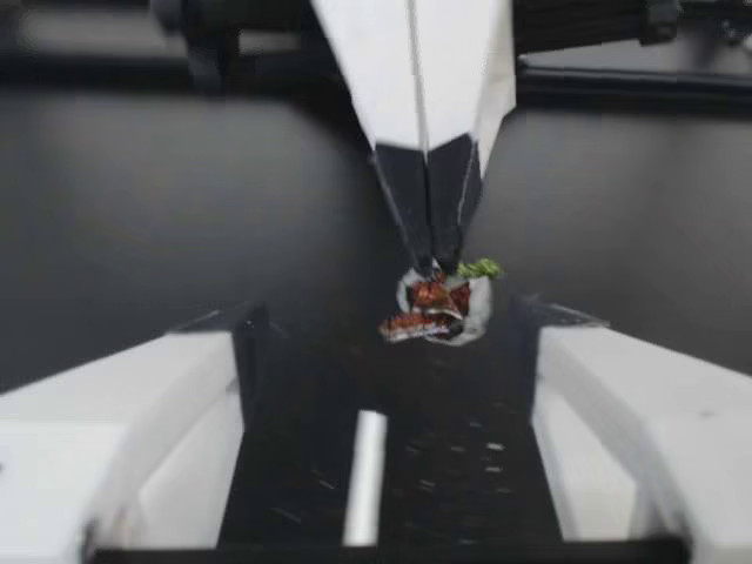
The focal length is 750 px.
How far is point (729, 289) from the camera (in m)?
0.448
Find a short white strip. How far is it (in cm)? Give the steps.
Location: (364, 499)
Opposite edges: (350, 478), (381, 480)
Apparent size = √((381 - 350)² + (480 - 478)²) = 31 px
True size ≈ 1.4 cm
Depth = focal length · true size / apparent size = 750 · 1.4 / 31 = 33.9 cm
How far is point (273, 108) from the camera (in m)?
0.578
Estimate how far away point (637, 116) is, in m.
0.585
